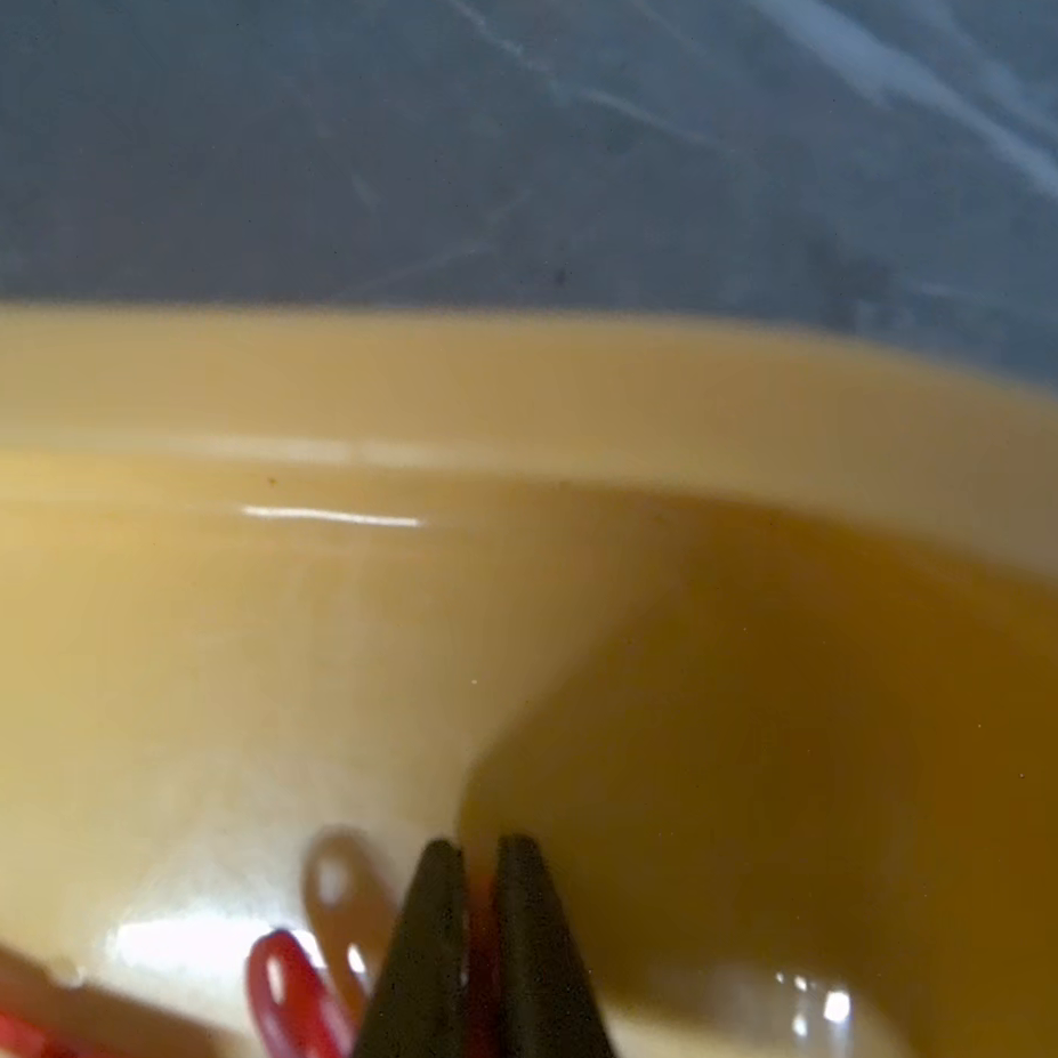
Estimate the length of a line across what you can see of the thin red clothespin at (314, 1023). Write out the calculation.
Actual size ≈ 1.2 cm
Edge pixels: (264, 1043), (345, 1011)
Size in pixels = √((345 − 264)² + (1043 − 1011)²) = 87 px
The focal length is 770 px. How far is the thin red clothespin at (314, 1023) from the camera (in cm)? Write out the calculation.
Distance = focal length × actual size ÷ size in pixels = 770 × 1.2 ÷ 87 = 10.6 cm
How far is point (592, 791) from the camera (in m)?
0.095
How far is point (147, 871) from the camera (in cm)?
10.5
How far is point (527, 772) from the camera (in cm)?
9.6
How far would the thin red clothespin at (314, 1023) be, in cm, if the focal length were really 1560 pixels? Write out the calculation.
Distance = focal length × actual size ÷ size in pixels = 1560 × 1.2 ÷ 87 = 21.5 cm
